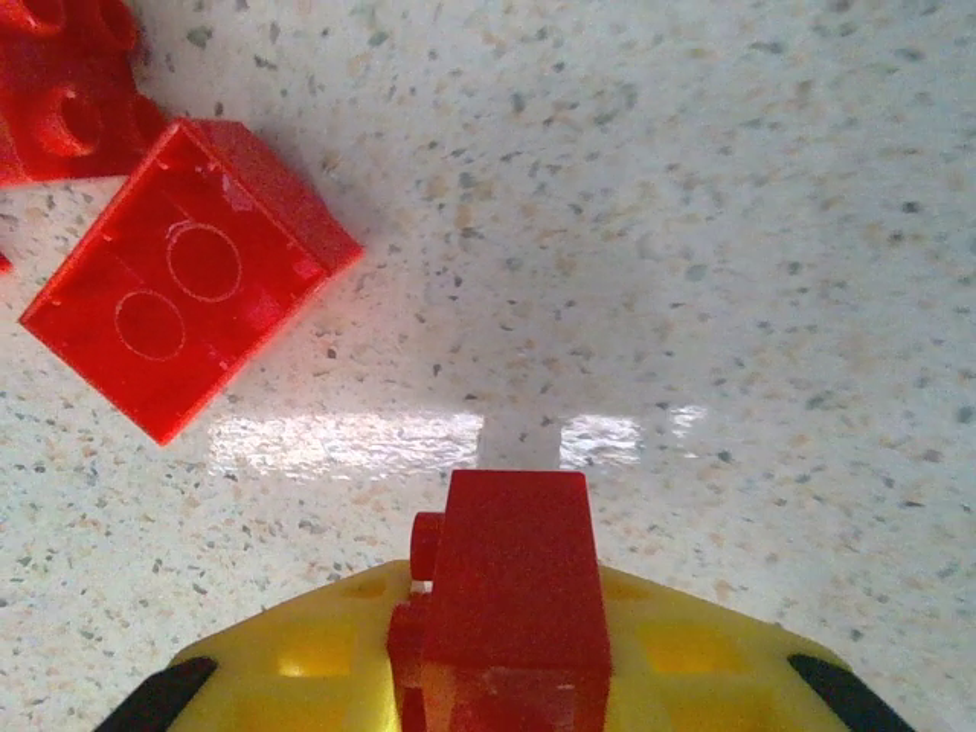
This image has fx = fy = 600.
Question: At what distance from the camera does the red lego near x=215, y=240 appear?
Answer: approx. 3.7 inches

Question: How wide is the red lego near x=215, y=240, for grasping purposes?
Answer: approx. 1.2 inches

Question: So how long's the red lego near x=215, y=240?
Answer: approx. 2.0 inches

